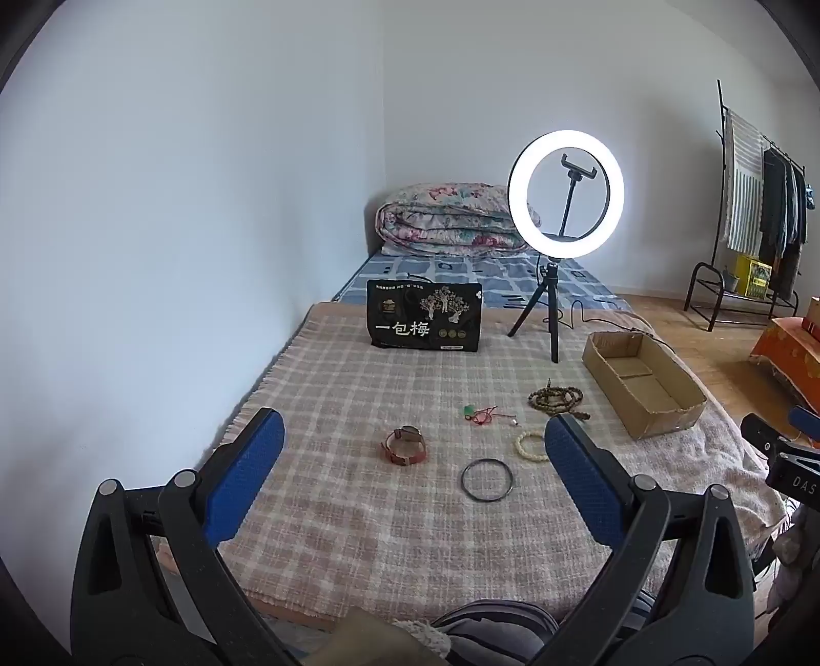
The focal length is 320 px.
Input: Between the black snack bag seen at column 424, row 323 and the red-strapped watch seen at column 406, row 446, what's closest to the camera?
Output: The red-strapped watch
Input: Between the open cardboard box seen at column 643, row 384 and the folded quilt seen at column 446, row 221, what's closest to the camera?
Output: The open cardboard box
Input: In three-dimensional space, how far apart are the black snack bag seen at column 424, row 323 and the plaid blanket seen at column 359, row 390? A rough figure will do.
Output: Around 20 cm
